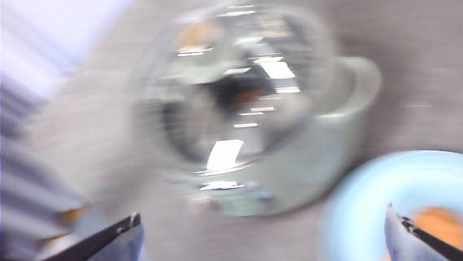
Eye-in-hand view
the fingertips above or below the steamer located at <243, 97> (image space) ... below
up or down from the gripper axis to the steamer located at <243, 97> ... down
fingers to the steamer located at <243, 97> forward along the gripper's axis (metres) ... 0.379
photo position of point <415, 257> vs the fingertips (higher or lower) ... lower
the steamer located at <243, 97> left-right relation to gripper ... left
